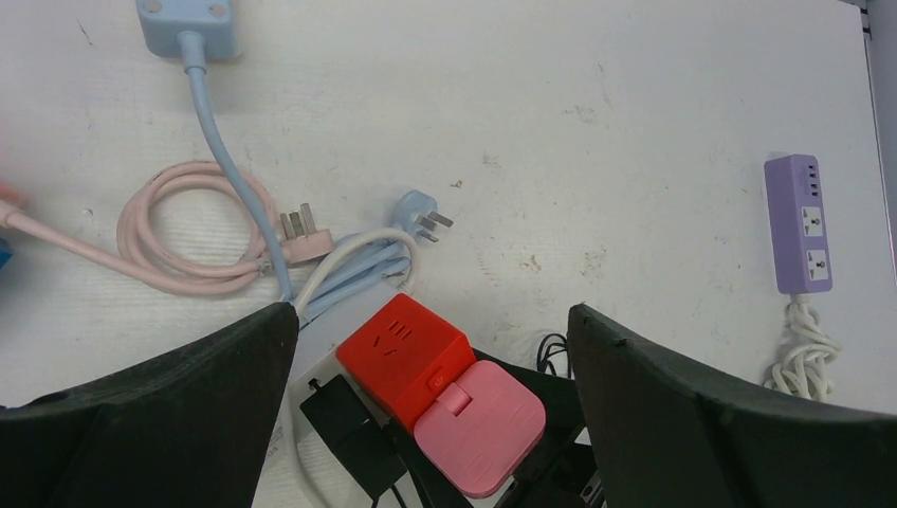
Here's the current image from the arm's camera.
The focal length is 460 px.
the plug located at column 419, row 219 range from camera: 33.3 centimetres
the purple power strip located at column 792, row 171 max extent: 15.4 centimetres
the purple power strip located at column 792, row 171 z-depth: 51.2 centimetres
